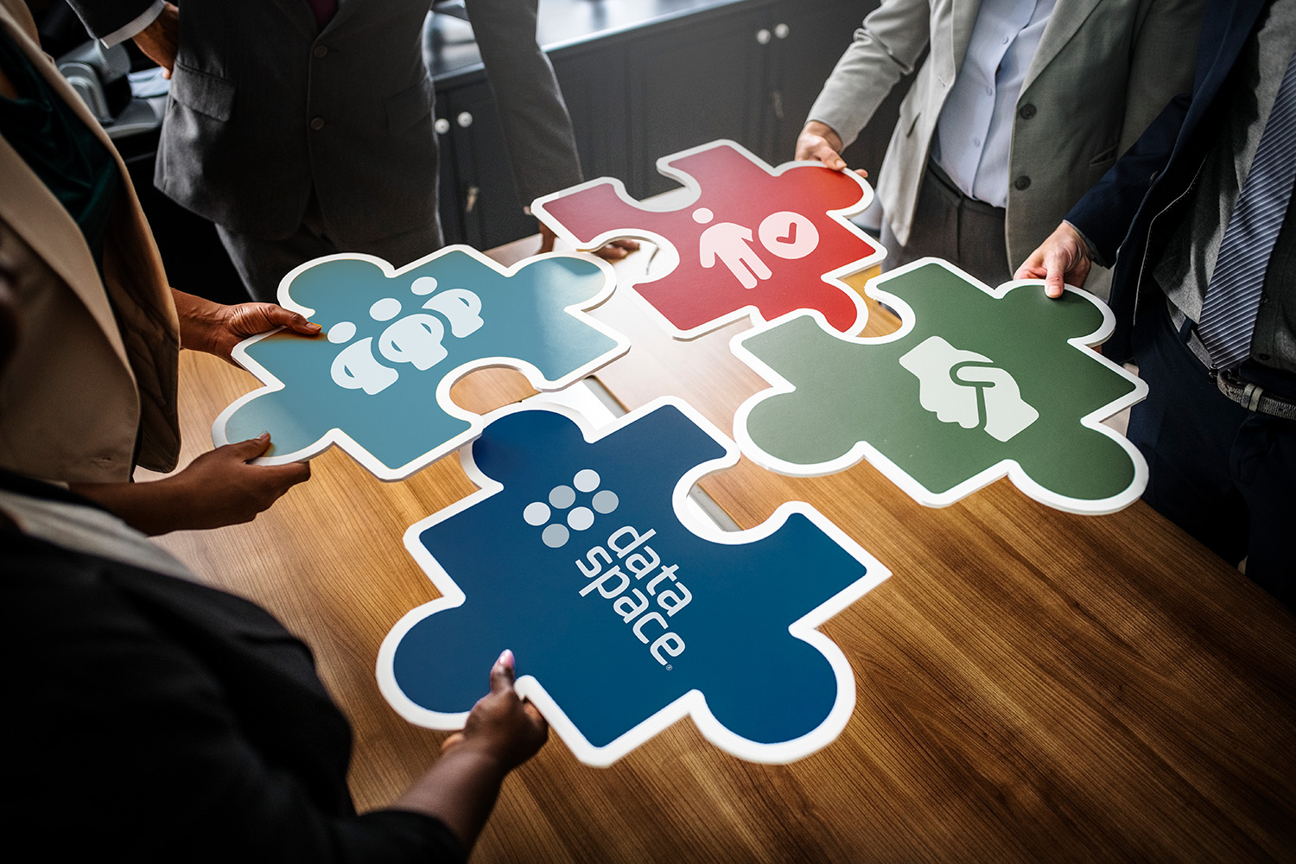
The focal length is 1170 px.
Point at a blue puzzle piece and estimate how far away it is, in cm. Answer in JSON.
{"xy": [627, 594], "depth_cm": 103.8}
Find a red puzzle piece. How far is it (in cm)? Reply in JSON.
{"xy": [735, 238], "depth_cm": 141.9}
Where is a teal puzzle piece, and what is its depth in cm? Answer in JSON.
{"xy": [414, 352], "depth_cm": 124.2}
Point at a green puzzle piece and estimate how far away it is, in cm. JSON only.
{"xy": [950, 394], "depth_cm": 119.6}
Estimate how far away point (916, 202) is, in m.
1.739
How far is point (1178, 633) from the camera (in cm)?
115.3
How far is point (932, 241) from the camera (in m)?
1.789
